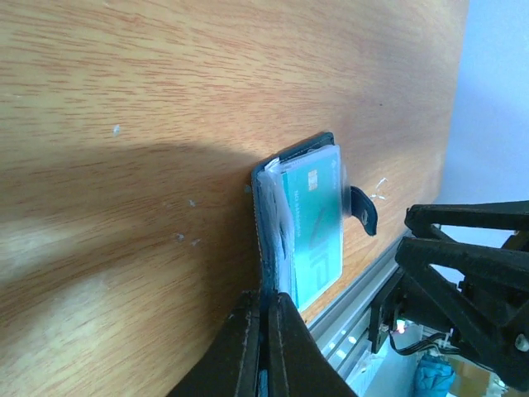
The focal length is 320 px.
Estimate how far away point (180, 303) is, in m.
0.130
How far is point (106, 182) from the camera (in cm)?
9.8
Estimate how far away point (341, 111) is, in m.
0.218
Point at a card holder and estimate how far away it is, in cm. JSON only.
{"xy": [303, 196], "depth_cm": 17.1}
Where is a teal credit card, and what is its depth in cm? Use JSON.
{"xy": [311, 175], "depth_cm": 17.3}
